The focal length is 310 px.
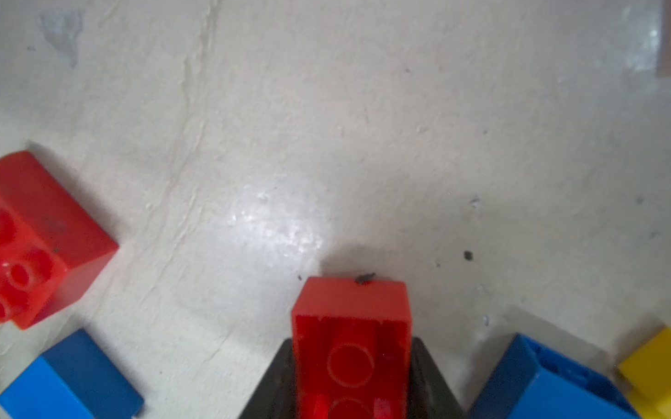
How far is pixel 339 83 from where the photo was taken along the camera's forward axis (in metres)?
0.094

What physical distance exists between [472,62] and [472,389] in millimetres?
101

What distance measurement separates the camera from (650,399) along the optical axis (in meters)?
0.085

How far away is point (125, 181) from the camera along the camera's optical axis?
4.57 inches

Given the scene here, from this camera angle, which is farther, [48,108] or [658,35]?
[48,108]

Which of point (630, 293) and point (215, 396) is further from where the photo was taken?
point (215, 396)

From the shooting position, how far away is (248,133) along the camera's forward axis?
103 mm

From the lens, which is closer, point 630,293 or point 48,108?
point 630,293

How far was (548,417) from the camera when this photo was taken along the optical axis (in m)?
0.088

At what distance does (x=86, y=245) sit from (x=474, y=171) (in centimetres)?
13.3

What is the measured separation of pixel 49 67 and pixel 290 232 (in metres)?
0.101

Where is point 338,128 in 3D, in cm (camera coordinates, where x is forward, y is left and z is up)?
(9.7, -0.1, 2.4)

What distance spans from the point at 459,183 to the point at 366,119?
3.4 cm

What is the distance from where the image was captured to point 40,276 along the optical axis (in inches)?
4.19

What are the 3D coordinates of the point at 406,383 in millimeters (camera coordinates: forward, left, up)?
(86, -19, -43)

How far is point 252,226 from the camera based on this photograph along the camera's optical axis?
11.1 centimetres

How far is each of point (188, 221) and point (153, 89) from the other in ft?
0.143

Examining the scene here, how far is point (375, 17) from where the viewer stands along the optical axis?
87 mm

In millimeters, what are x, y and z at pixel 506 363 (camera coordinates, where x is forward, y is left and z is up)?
(100, -55, -45)

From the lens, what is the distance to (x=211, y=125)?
10.5 cm

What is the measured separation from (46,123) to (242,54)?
80mm
